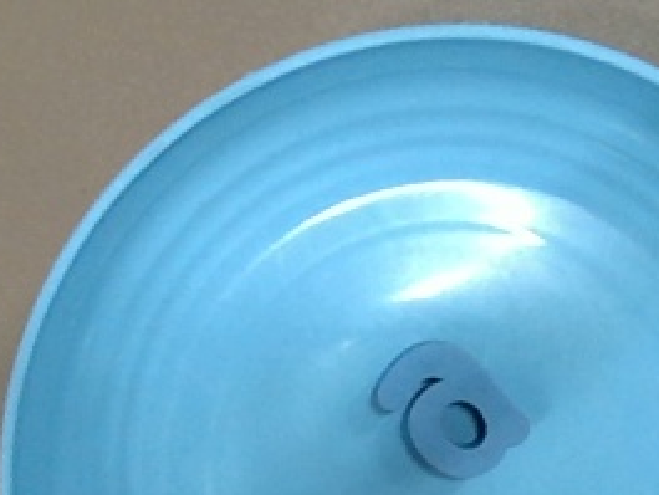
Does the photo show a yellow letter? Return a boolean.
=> False
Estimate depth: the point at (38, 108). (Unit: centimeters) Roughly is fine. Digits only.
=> 23
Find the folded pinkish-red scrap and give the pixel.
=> No folded pinkish-red scrap visible.
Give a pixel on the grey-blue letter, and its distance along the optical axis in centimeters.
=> (451, 414), 22 cm
